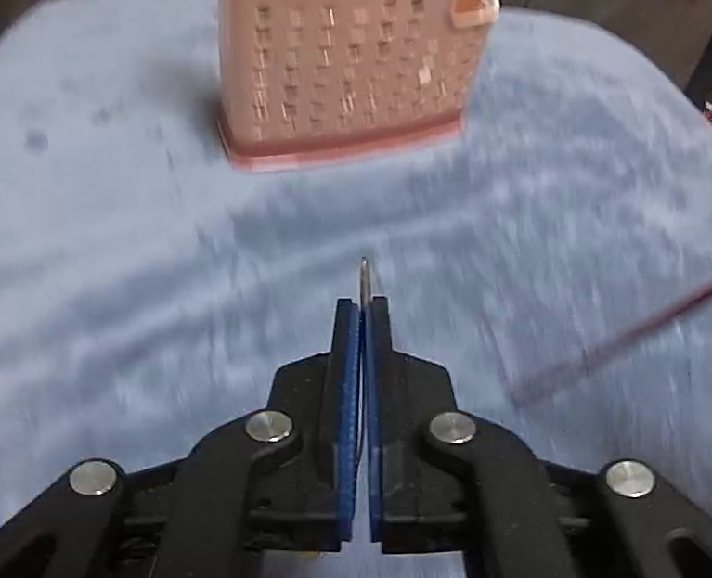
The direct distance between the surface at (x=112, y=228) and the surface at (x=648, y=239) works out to 14 in.
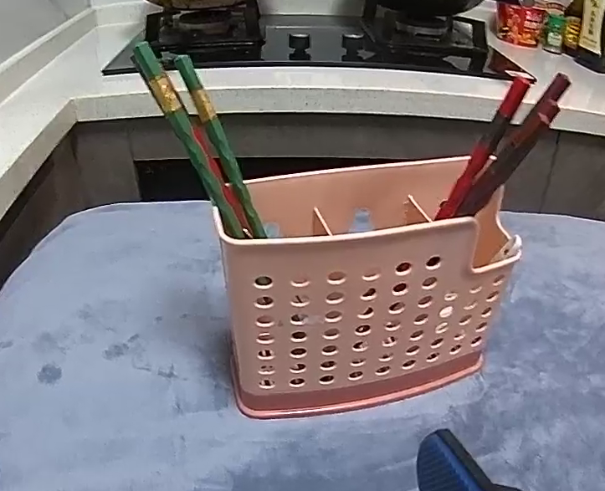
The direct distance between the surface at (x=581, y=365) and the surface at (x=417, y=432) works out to 6 in.
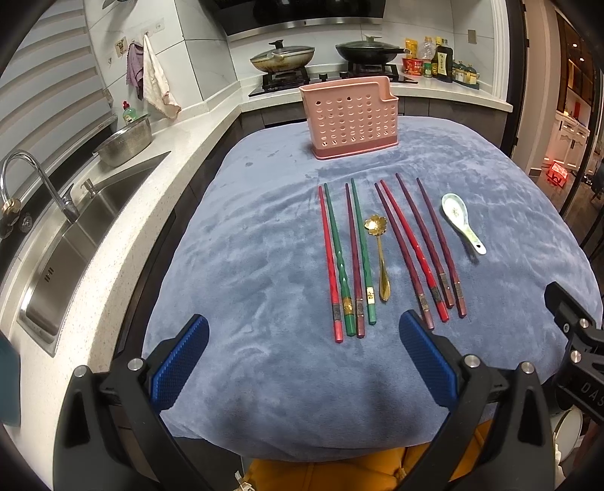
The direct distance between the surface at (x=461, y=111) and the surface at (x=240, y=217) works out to 43 in.
